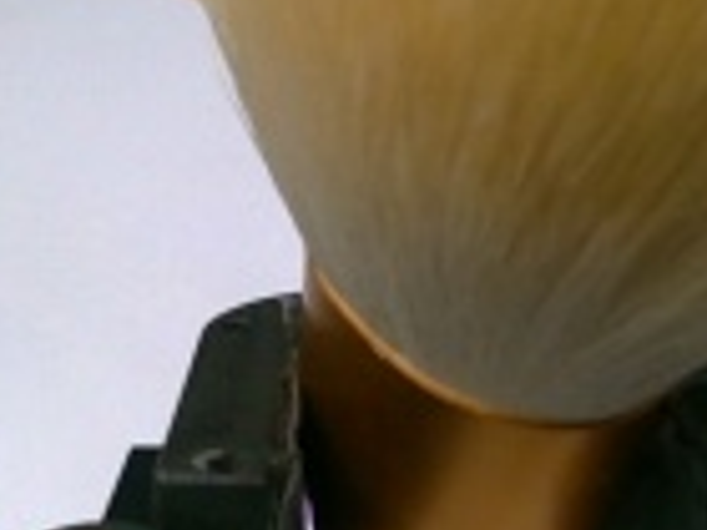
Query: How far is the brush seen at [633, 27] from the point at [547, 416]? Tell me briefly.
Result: Best guess: 1.2 inches.
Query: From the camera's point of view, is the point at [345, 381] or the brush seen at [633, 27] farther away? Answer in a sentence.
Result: It's the point at [345, 381].
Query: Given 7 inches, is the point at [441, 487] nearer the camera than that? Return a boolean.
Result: true
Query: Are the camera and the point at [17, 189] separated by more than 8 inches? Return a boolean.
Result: true
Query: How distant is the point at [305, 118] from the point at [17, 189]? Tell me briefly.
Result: Roughly 15.8 inches.
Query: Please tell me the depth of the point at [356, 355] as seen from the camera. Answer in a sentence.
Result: It's about 3.1 inches away.
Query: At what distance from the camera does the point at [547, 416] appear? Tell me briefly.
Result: Roughly 2.9 inches.
